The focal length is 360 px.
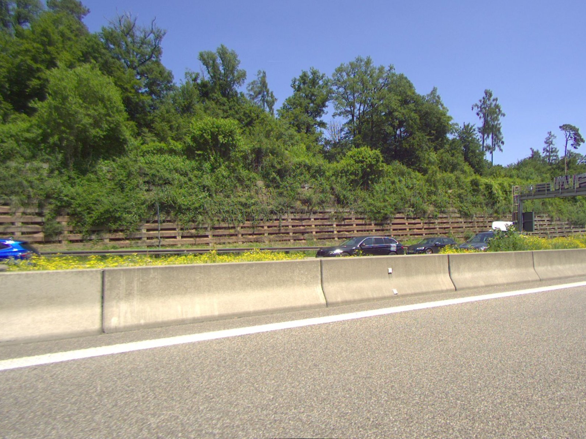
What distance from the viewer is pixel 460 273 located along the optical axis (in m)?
8.46

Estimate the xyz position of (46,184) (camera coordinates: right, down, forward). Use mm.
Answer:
(-16058, -2178, 24358)

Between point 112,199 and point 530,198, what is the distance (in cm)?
5483

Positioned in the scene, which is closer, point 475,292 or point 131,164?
point 475,292

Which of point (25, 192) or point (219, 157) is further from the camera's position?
point (219, 157)

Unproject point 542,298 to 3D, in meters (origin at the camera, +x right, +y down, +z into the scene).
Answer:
(5.10, 1.54, 7.12)

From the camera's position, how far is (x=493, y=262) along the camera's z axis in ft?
29.9

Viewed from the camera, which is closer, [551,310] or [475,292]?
[551,310]

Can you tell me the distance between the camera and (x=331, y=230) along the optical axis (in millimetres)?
34282

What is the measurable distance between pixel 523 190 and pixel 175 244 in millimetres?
41148

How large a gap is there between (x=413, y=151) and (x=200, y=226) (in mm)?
54770

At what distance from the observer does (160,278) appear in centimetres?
534

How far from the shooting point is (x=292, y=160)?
3426cm

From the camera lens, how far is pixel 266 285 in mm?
6119

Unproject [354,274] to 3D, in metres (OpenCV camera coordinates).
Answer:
(1.20, 1.02, 6.97)

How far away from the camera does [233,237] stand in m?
29.7

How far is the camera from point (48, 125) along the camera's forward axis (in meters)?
25.3

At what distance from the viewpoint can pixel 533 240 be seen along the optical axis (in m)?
11.8

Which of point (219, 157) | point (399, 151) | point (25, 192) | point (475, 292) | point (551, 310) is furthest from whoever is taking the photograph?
point (399, 151)

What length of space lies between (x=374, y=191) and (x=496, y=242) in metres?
26.0

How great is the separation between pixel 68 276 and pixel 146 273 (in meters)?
0.93

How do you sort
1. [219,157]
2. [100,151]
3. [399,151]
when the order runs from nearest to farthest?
[100,151], [219,157], [399,151]

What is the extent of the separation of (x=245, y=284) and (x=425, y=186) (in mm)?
39906
